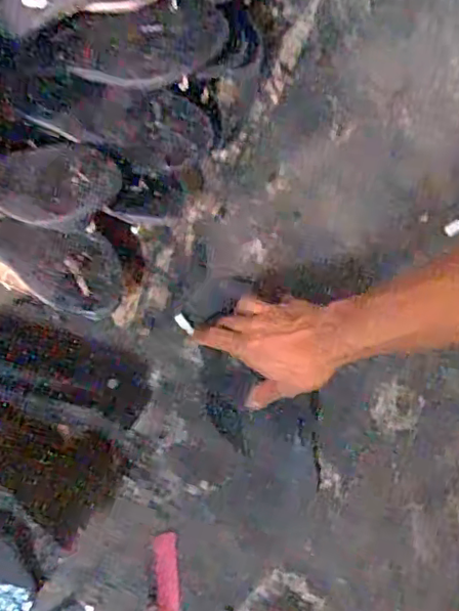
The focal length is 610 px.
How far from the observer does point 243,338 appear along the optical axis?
59.2 cm

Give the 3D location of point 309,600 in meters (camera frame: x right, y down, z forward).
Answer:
(0.086, 0.315, 0.641)

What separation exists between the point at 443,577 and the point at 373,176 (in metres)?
0.47

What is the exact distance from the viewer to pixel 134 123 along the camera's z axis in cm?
68.2

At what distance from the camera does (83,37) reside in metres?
0.63

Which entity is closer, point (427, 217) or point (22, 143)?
point (22, 143)

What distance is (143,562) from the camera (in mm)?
641

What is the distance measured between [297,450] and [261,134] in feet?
1.27

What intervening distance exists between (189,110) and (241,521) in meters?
0.47

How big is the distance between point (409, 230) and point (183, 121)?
305 millimetres

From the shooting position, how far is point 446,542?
0.66 metres

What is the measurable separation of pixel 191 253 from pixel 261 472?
26.7 centimetres

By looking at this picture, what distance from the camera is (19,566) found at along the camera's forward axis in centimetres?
50.6

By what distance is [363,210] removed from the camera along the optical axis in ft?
2.53

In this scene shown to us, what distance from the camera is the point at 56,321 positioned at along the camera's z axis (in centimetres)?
68.0

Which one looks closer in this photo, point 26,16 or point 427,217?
point 26,16

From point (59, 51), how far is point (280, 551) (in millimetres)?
582

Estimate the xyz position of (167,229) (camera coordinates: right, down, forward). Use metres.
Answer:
(-0.073, -0.089, 0.714)

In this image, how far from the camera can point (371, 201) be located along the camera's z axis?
77.5 cm

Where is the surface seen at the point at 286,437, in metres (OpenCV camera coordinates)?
(0.065, 0.151, 0.690)
